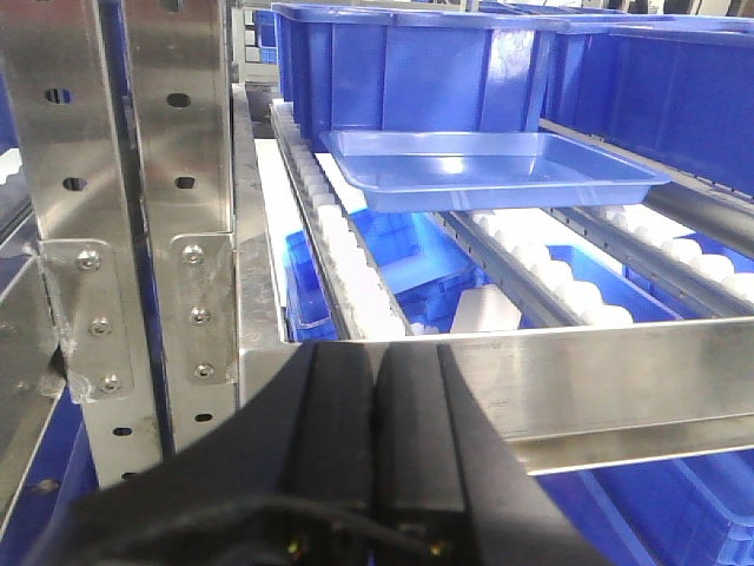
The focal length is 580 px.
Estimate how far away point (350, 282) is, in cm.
40.3
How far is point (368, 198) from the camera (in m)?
0.488
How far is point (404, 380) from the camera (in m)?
0.098
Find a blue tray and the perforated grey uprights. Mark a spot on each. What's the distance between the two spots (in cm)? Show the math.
Blue tray: at (489, 171), depth ~ 65.6 cm
Perforated grey uprights: at (100, 218), depth ~ 32.3 cm
Gap in the image plane ~ 29.4 cm
Depth gap = 65.6 - 32.3 = 33.3 cm
Straight-line distance = sqrt(gap in the image plane**2 + depth gap**2) = sqrt(29.4**2 + 33.3**2) = 44.4 cm
